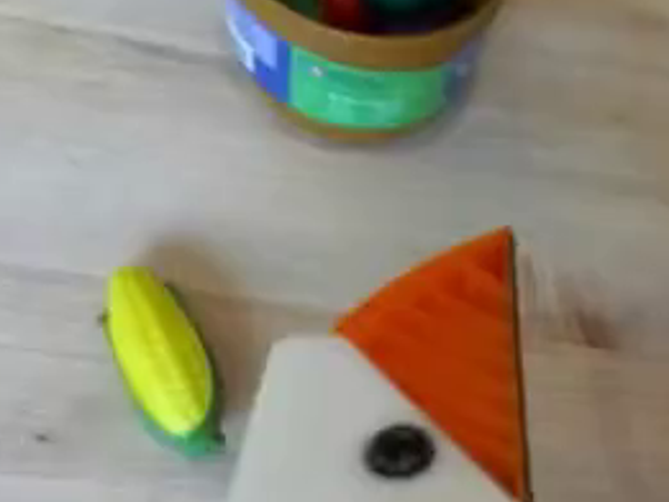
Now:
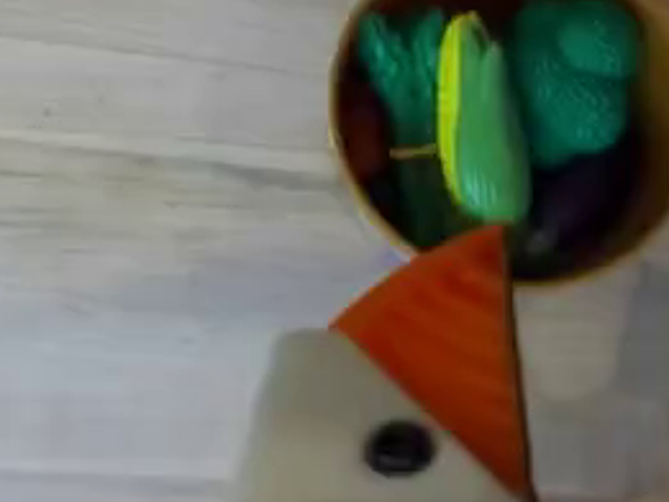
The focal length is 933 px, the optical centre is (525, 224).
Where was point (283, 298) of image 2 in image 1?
[167, 138]
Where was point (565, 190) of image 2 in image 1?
[411, 28]
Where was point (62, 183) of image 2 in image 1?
out of view
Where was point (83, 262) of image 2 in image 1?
out of view
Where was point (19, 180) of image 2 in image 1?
out of view
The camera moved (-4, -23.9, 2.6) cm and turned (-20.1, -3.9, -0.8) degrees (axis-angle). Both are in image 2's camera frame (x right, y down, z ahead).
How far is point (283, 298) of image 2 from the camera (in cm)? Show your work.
Match in image 1: (167, 138)
Lens distortion: small
Corrected for the turn = (167, 138) rotated by (20.1, 3.9, 0.8) degrees = (210, -217)
Shift in y = -217 - 298 = -515 px
Pixels from centre = -217 - 224 = -441 px
Depth = (focal length × move down - pixels from centre × move ahead) / shift = (933 × (-23.9) - (-441) × 2.6) / (-515) = (-22298.7 - (-1146.6)) / (-515) = -21152.1 / (-515) = 41.1 cm
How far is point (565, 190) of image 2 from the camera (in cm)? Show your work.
Match in image 1: (411, 28)
Lens distortion: small
Corrected for the turn = (411, 28) rotated by (20.1, 3.9, 0.8) degrees = (469, -357)
Shift in y = -357 - 190 = -547 px
Pixels from centre = -357 - 224 = -581 px
Depth = (focal length × move down - pixels from centre × move ahead) / shift = (933 × (-23.9) - (-581) × 2.6) / (-547) = (-22298.7 - (-1510.6)) / (-547) = -20788.1 / (-547) = 38.0 cm
